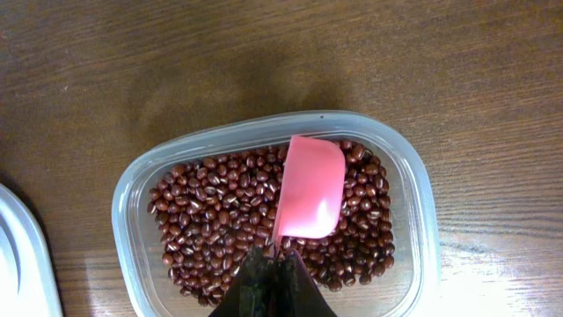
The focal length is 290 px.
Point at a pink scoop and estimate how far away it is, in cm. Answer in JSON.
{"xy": [315, 163], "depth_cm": 11.4}
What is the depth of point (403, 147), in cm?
12.6
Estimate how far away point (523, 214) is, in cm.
18.6
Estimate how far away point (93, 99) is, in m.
0.227
